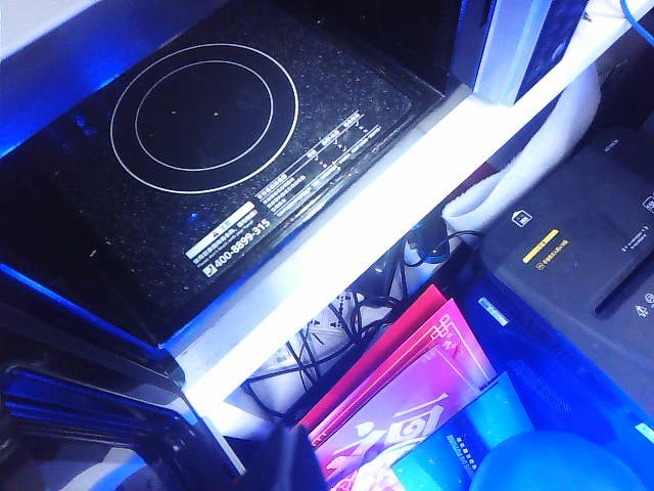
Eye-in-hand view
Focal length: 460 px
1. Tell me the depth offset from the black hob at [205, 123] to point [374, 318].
39.7 cm
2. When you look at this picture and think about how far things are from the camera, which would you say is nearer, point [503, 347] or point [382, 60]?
point [382, 60]
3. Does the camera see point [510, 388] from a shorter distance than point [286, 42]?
no
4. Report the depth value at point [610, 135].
69.2 cm
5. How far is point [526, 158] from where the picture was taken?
64.5 cm
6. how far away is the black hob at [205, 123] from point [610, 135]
60.2 cm
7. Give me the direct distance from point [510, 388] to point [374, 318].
23.6 cm
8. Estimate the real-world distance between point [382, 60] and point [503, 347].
48.8 cm
